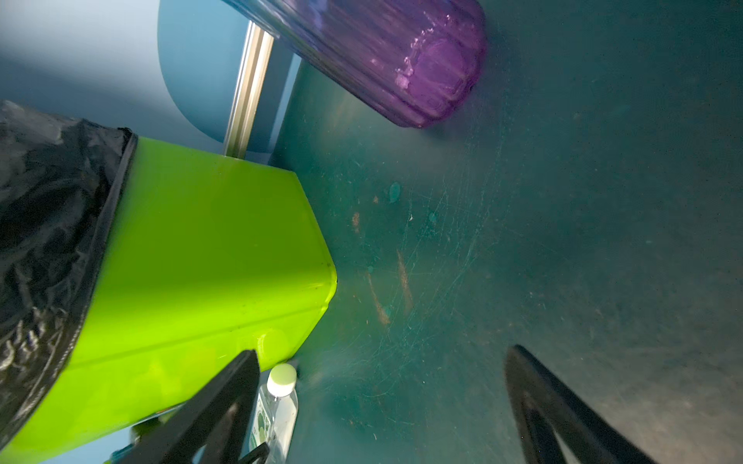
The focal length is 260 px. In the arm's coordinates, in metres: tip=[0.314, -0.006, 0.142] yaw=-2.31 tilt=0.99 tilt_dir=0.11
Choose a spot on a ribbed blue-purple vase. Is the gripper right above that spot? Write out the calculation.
Ribbed blue-purple vase: at (401, 50)
Spot straight below the gripper: (512, 305)
Offset right in the image ≈ -0.025 m
Offset up in the image ≈ 0.152 m
Image right, in the arm's axes = (cos(yaw), sin(yaw)) = (cos(-2.31), sin(-2.31)) = (-0.674, -0.739)
Image up, in the arm's axes = (-sin(yaw), cos(yaw)) = (0.739, -0.674)
Move = offset right * image right + offset up * image up = -0.025 * (-0.674, -0.739) + 0.152 * (0.739, -0.674) = (0.129, -0.084) m
New position = tip + move = (0.314, -0.006) + (0.129, -0.084) = (0.443, -0.090) m
Distance to move = sqrt(0.129^2 + (-0.084)^2) = 0.154 m
Lined up (within 0.02 m)? 0.154 >= 0.02, so no
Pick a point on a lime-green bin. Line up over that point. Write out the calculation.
Lime-green bin: at (218, 274)
Spot straight below the gripper: (512, 305)
Offset right in the image ≈ -0.215 m
Offset up in the image ≈ 0.014 m
Image right, in the arm's axes = (cos(yaw), sin(yaw)) = (cos(-2.31), sin(-2.31)) = (-0.674, -0.739)
Image up, in the arm's axes = (-sin(yaw), cos(yaw)) = (0.739, -0.674)
Move = offset right * image right + offset up * image up = -0.215 * (-0.674, -0.739) + 0.014 * (0.739, -0.674) = (0.155, 0.149) m
New position = tip + move = (0.314, -0.006) + (0.155, 0.149) = (0.469, 0.143) m
Distance to move = sqrt(0.155^2 + 0.149^2) = 0.215 m
Lined up before moving (within 0.02 m)? 0.215 >= 0.02, so no
